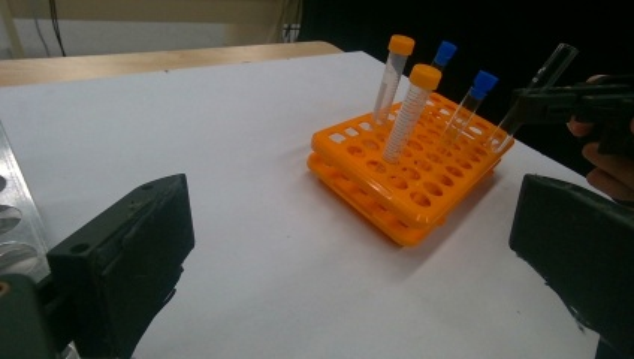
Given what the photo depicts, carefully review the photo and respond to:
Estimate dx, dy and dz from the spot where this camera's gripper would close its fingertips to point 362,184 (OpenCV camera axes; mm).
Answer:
(27, -3, 147)

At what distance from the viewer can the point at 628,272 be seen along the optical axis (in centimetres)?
6.3

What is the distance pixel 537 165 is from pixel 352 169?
339 millimetres

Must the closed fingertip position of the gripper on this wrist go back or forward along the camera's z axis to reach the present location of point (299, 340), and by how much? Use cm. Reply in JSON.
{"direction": "forward", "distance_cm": 8.4}

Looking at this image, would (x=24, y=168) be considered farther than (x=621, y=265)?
Yes

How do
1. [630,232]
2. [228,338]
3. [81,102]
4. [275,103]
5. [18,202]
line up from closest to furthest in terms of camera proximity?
[630,232], [18,202], [228,338], [81,102], [275,103]

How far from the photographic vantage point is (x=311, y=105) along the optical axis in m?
0.429

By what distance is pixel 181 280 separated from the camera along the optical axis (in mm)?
207

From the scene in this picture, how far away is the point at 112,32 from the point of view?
1.794 metres

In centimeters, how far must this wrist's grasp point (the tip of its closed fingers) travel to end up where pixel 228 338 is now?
12.9

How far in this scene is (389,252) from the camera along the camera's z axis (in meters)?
0.270

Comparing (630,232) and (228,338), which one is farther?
(228,338)

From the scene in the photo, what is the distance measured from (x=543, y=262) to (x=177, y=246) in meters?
0.091

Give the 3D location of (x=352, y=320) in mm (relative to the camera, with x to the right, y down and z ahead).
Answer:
(24, 94, 216)

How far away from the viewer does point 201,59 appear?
0.501m

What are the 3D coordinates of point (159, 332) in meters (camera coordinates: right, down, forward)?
(-0.089, 0.086, 0.181)

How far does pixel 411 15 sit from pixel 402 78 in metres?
0.755

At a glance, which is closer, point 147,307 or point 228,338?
point 147,307

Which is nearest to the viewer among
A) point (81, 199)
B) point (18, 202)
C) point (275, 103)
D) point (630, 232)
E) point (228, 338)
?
point (630, 232)

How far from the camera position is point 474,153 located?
1.106 feet

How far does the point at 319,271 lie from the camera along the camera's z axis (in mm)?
239

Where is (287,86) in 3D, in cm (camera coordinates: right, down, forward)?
(-4.1, -13.1, 45.5)

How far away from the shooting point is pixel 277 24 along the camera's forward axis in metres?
1.813

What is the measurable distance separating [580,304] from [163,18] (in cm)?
176.4

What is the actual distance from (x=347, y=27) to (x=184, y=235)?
1517 millimetres

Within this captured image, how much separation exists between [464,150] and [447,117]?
67mm

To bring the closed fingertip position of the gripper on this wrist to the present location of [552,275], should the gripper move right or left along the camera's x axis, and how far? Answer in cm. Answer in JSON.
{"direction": "right", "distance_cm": 4.8}
